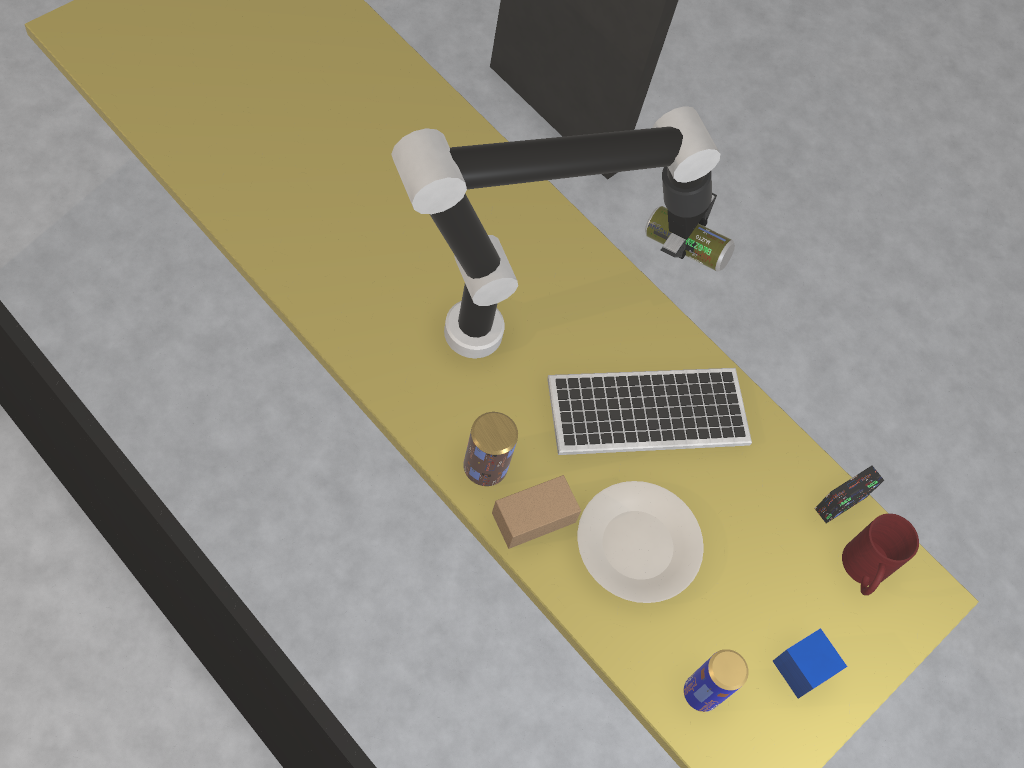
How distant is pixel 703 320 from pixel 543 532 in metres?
1.127

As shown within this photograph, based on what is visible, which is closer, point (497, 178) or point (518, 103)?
point (497, 178)

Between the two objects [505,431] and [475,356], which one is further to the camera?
[475,356]

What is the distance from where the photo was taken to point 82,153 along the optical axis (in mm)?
2716

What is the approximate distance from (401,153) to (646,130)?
353mm

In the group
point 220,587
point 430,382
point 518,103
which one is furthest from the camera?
point 518,103

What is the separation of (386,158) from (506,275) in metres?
0.448

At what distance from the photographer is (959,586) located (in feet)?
5.879

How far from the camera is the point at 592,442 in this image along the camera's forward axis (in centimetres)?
180.3

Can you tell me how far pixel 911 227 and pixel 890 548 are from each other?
4.492ft

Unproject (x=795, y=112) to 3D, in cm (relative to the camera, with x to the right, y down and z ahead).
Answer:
(71.6, -68.6, 305.0)

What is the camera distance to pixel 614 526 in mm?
1760

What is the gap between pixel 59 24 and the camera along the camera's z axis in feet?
6.743

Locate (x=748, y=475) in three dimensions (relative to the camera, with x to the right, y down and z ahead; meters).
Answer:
(0.359, 0.139, 1.831)

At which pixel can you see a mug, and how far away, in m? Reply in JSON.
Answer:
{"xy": [888, 542], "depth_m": 1.777}

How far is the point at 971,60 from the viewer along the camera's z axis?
10.551ft

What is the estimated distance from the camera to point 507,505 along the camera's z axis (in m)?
1.704

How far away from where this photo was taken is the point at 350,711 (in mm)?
2230
